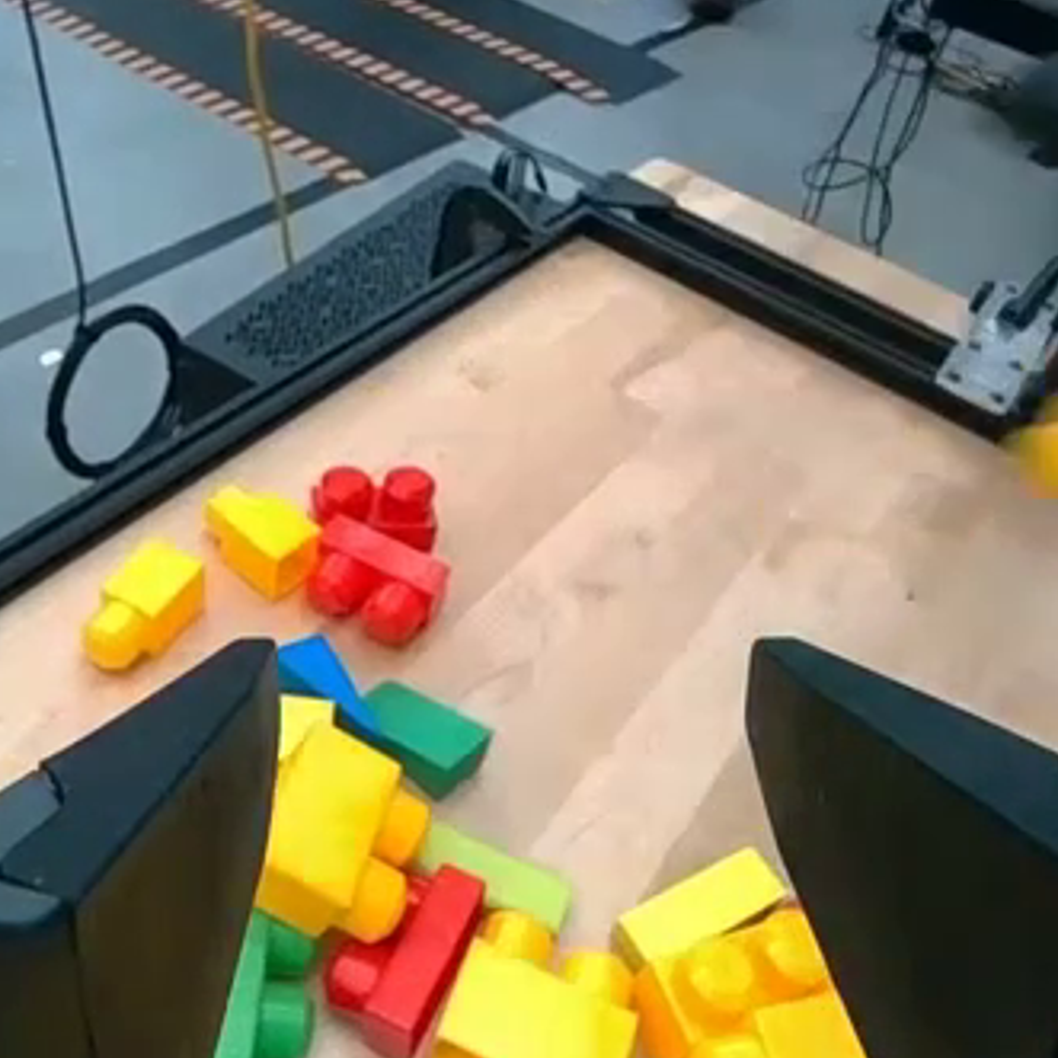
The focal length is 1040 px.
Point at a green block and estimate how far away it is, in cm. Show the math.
Position in the image: (439, 739)
Edges: (380, 685), (470, 775)
Span in the image = sqrt((470 - 380)^2 + (775 - 685)^2) = 127 px
Actual span ≈ 5.7 cm
Distance from the camera = focal length * actual span / span in the image = 1040 * 5.7 / 127 = 46.7 cm
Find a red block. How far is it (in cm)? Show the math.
Position in the image: (375, 576)
Edges: (320, 558), (433, 612)
Span in the image = sqrt((433 - 320)^2 + (612 - 558)^2) = 125 px
Actual span ≈ 5.9 cm
Distance from the camera = focal length * actual span / span in the image = 1040 * 5.9 / 125 = 49.1 cm
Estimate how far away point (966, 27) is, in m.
1.081
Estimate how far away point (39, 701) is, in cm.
44.3
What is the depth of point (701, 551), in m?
0.576
